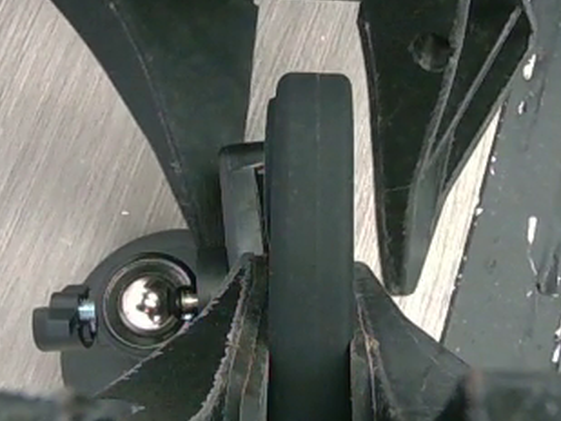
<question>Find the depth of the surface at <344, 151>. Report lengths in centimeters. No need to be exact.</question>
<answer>11 cm</answer>
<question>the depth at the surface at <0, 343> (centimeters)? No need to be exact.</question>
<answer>35 cm</answer>
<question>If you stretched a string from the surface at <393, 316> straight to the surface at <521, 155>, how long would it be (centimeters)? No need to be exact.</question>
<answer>30 cm</answer>
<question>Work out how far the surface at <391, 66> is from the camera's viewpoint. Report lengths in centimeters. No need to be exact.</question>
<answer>14 cm</answer>
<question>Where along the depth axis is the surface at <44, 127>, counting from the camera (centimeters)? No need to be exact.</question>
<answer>38 cm</answer>
